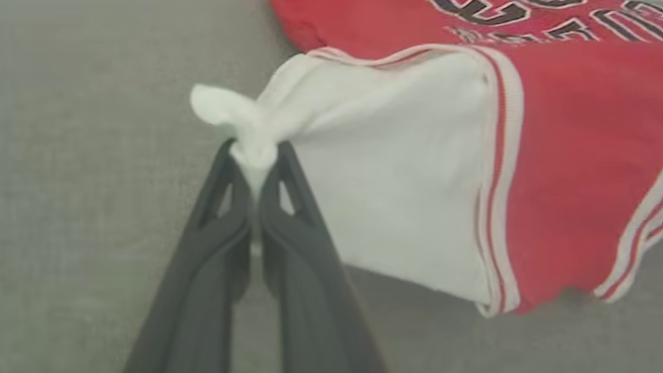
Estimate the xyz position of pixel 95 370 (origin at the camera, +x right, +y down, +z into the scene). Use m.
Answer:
(-0.088, 0.069, 0.185)

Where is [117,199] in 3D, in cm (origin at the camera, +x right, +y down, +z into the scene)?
(-10.0, 0.7, 22.4)

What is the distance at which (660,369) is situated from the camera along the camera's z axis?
0.827 feet

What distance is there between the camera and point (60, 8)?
296 mm

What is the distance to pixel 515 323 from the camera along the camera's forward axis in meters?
0.244

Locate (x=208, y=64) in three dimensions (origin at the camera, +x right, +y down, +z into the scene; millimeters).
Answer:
(-75, -75, 292)

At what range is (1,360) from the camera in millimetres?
178

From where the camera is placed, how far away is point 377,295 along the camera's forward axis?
23.1 centimetres

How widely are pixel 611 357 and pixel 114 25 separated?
32.5cm

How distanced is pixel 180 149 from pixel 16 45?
0.126m

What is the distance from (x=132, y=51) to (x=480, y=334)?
0.793ft

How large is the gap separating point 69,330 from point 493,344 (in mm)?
178

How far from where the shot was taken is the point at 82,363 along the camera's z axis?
18.5cm

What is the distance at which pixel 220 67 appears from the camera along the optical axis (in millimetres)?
293

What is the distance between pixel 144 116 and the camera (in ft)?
0.842

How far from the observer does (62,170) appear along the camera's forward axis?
8.87 inches

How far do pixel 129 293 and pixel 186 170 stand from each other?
0.217ft
